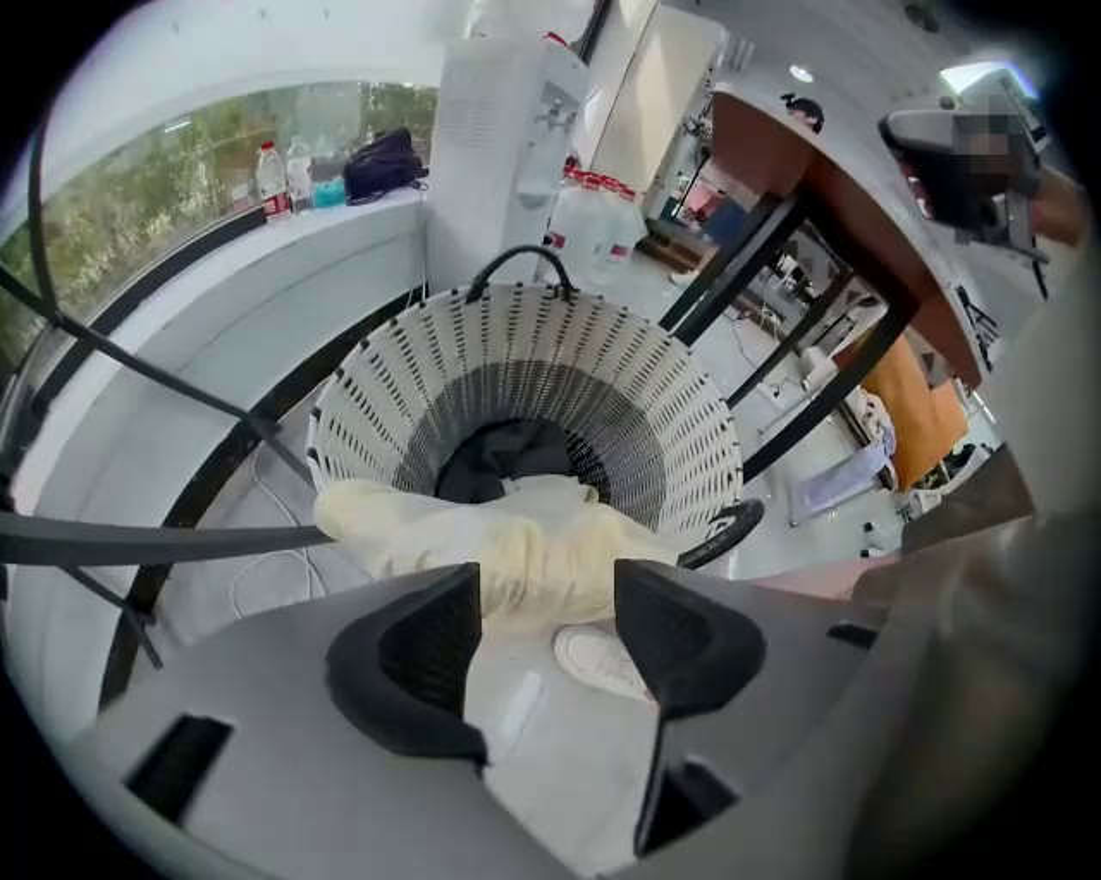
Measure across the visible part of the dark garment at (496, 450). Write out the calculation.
True span ~ 11.2 cm
Opposite edges: (488, 426), (506, 478)
Apparent span = sqrt((506 - 488)**2 + (478 - 426)**2) = 55 px
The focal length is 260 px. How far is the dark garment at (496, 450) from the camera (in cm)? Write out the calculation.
Depth = focal length * true span / apparent span = 260 * 11.2 / 55 = 52.9 cm
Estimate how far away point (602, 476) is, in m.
0.544
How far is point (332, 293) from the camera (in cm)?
48.5
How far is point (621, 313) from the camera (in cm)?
37.3
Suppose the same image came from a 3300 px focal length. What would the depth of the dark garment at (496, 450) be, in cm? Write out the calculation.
Depth = focal length * true span / apparent span = 3300 * 11.2 / 55 = 672.0 cm
